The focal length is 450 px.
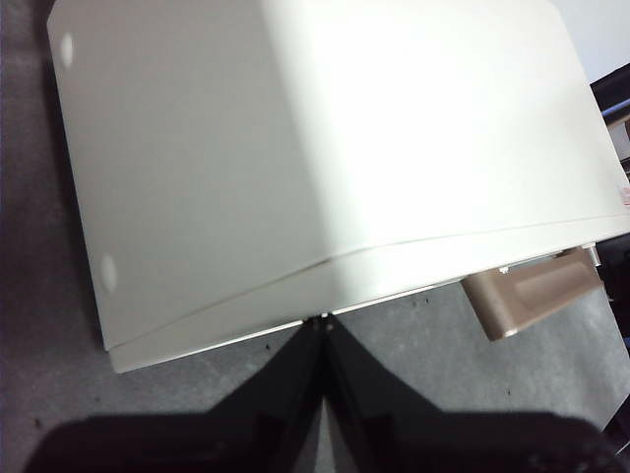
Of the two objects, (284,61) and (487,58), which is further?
(487,58)

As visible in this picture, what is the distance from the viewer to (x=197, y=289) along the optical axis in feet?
0.54

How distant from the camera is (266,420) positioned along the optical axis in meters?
0.06

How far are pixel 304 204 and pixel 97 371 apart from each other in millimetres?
194

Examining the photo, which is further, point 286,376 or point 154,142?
point 154,142

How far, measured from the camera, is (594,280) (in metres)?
0.26

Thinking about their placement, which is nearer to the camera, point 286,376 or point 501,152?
point 286,376

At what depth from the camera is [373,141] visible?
13.2 centimetres

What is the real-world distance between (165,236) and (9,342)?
0.12 metres

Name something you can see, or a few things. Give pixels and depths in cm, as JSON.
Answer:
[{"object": "handle", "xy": [532, 290], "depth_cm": 19.8}]

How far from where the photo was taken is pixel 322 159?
12.2 centimetres

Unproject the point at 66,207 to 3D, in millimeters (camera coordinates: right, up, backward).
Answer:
(-153, 18, -269)

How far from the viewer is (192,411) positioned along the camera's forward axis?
28.0 centimetres

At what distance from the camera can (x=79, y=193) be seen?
24.1cm

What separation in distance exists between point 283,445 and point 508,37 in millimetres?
223

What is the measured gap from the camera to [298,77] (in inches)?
4.90

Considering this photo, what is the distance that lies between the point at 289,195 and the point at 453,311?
0.42 m

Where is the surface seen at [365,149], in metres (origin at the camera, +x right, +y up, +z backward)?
(0.013, 0.025, -0.129)
